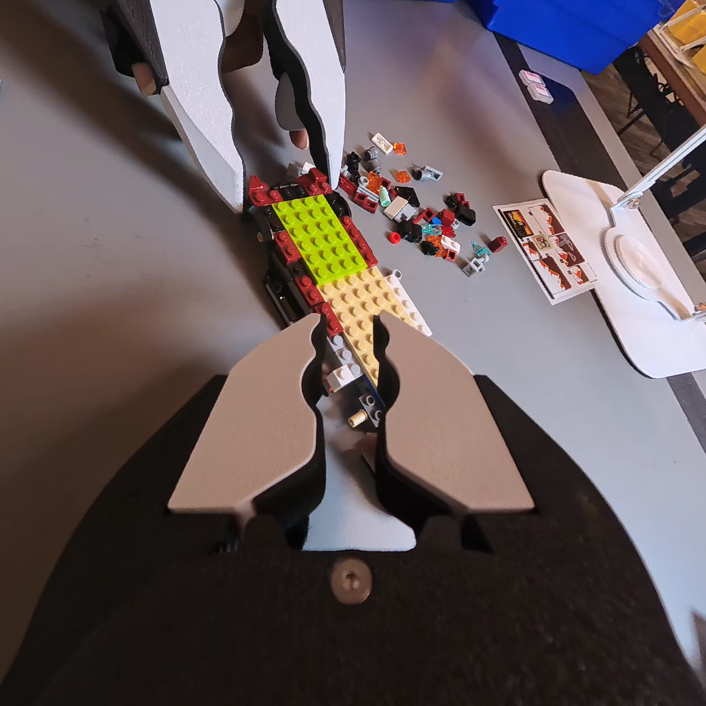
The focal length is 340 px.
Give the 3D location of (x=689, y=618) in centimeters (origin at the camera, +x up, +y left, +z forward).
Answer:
(-15.8, -20.3, 21.6)

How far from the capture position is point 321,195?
0.600ft

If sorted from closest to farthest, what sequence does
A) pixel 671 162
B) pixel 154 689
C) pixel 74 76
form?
pixel 154 689
pixel 74 76
pixel 671 162

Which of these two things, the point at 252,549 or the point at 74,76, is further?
the point at 74,76

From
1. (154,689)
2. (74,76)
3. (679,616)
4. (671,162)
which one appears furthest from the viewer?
(671,162)

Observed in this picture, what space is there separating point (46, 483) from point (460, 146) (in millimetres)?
361

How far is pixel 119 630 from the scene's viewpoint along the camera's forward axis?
1.81 inches

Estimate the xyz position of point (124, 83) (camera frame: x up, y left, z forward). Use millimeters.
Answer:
(152, 128, 185)

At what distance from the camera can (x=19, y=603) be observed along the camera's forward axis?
10.7 cm

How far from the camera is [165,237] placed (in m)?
0.165

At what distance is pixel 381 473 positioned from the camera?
0.075 meters

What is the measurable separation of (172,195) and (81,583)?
6.90 inches

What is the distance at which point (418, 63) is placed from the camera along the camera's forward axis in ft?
1.081

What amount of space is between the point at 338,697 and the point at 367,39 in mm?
425

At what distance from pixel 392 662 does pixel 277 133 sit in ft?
0.853

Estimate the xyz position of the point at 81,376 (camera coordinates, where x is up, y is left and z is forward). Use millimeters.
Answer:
(-8, 105, 133)

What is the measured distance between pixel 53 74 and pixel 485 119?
0.351 metres

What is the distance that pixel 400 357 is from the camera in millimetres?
102

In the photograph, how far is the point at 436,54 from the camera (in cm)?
35.3

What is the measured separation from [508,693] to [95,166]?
22.8 centimetres

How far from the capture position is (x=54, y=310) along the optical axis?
136 millimetres

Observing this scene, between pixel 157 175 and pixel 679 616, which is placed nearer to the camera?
pixel 157 175

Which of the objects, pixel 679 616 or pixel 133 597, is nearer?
pixel 133 597
